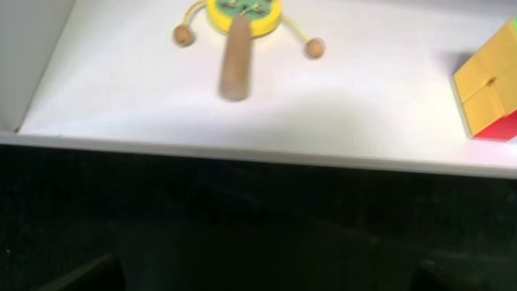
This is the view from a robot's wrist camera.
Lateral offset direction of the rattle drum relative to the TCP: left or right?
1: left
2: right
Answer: 1
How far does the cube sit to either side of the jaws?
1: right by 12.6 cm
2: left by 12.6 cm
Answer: 1
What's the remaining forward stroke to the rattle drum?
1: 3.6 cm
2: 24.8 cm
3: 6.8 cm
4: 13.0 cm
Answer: 4
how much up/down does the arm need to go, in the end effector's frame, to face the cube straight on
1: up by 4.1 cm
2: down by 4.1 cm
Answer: 1
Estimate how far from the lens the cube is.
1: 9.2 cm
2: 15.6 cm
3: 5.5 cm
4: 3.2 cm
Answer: 2
